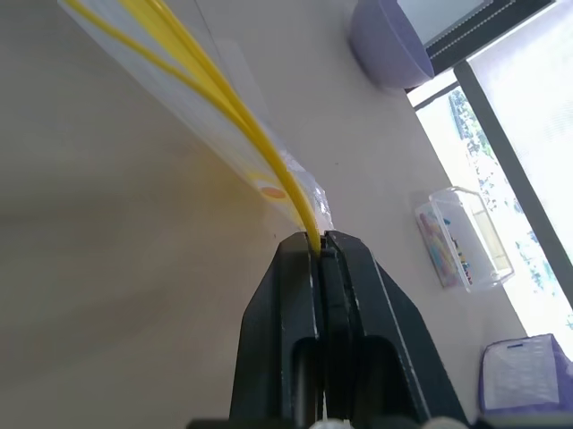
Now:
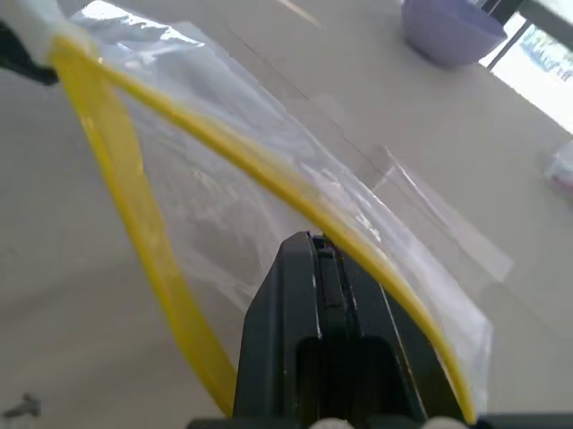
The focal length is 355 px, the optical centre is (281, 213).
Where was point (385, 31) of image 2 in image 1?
[336, 23]
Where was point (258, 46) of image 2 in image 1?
out of view
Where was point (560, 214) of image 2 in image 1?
[415, 250]
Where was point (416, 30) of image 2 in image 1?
[363, 35]
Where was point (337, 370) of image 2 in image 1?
on the gripper
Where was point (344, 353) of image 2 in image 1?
on the gripper
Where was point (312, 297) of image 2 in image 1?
on the gripper
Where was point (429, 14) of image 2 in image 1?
[379, 24]
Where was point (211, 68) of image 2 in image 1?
out of view
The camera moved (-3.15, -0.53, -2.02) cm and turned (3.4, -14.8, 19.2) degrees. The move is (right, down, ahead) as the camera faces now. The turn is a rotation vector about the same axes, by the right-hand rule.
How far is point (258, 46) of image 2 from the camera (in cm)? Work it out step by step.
In image 1: out of view, so can't triangulate
Depth by eye: about 28.4 cm
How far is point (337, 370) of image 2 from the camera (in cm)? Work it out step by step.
In image 1: it moves with the camera, so can't triangulate
Depth by eye: about 6.1 cm
